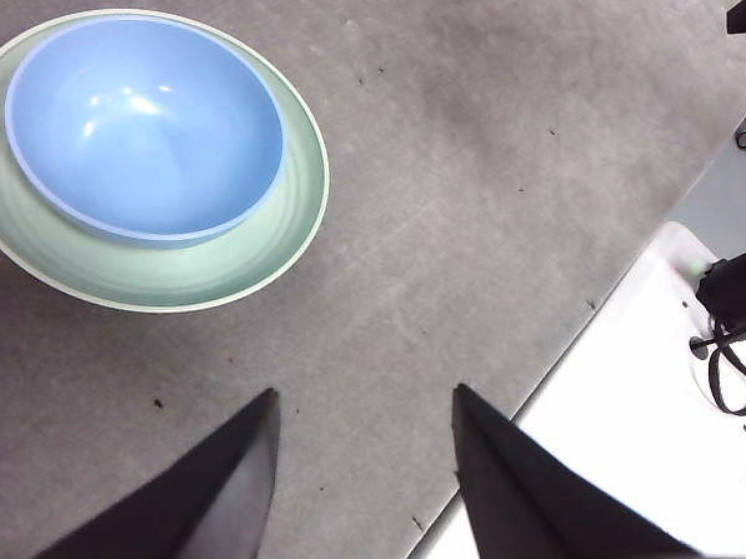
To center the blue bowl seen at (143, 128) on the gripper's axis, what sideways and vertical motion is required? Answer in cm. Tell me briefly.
You'd move 13.8 cm left and 2.9 cm up.
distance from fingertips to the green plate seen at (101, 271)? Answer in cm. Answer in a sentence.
Right now, the green plate seen at (101, 271) is 22.3 cm from the gripper tips.
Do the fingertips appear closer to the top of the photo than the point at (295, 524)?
Yes.
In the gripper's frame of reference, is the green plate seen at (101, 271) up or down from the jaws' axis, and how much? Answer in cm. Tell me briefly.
Go 3.5 cm down.
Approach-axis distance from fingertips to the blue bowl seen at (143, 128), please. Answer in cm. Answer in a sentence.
Ignoring sideways offset, the blue bowl seen at (143, 128) is ahead of the fingertips along the gripper's pointing direction by 25.0 cm.
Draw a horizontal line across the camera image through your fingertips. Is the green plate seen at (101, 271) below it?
No.
